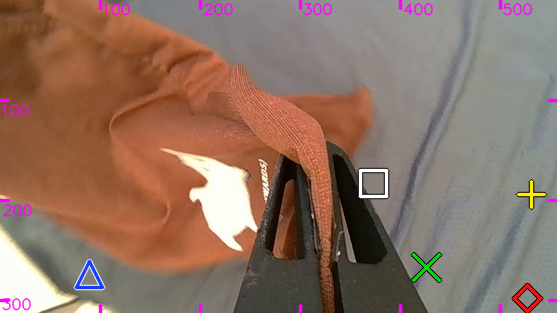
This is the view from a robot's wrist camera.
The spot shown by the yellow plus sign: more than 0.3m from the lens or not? Yes.
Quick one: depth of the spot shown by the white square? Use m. That's 0.450m.
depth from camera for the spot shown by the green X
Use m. It's 0.433m away.
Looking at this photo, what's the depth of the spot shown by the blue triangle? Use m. Close to 0.454m.
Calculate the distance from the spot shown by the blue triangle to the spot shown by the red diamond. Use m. Somewhere around 0.539m.
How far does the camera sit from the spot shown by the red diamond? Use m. Roughly 0.409m from the viewpoint.
